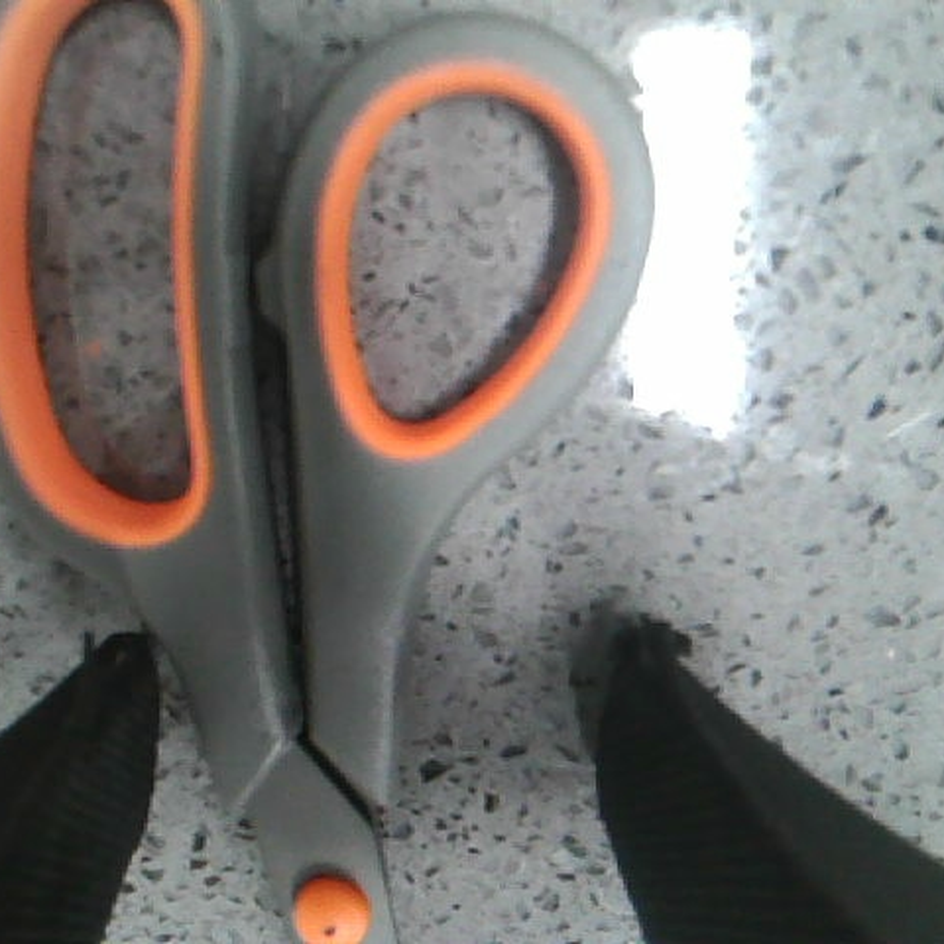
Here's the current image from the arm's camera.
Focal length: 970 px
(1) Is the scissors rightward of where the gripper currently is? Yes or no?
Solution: no
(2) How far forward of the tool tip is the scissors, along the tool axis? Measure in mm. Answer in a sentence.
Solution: In the pointing direction, the distance still to close between the jaws and the scissors is 5 mm.
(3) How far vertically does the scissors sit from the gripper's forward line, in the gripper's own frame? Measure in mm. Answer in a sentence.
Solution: In the gripper frame, the vertical correction needed to align with the scissors is 8 mm down.
